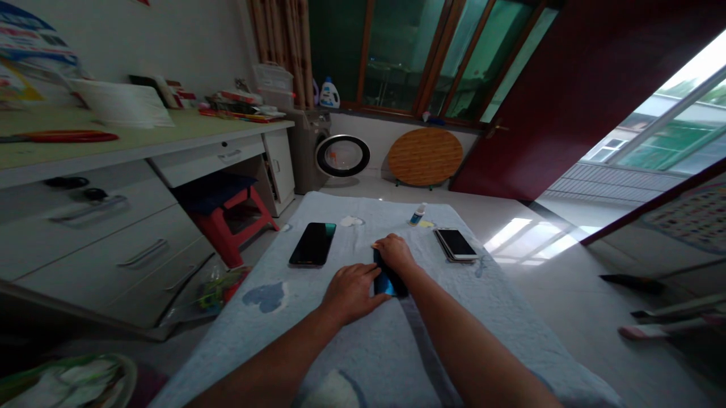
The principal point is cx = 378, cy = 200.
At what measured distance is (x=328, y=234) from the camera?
453 millimetres

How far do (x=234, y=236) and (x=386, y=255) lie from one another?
85.5cm

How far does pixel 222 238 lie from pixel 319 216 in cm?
56.5

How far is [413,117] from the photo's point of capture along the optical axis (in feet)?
6.13

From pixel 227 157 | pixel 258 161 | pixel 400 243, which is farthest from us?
pixel 258 161

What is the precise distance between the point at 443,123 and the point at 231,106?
1.92m

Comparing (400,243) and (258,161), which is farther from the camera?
(258,161)

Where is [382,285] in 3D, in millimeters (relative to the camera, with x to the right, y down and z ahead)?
(9, 242, 379)

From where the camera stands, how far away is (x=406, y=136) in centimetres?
180.1

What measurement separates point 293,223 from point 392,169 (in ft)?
5.30

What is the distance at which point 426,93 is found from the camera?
5.508ft

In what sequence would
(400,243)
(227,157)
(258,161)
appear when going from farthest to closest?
1. (258,161)
2. (227,157)
3. (400,243)

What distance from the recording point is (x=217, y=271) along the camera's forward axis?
706mm

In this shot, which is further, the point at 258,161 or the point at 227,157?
the point at 258,161

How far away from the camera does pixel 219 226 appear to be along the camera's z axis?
757 mm

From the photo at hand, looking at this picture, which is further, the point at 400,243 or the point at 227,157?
the point at 227,157

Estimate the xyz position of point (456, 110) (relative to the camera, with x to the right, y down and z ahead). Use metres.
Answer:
(0.888, -1.367, 1.990)

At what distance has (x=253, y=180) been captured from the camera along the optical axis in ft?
2.85

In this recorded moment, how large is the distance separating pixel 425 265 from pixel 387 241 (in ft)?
0.46

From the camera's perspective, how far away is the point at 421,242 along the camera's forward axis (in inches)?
20.66

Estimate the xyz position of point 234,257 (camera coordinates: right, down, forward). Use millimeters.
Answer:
(-706, 371, 866)

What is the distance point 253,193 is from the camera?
2.981ft

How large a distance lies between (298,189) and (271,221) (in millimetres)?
535
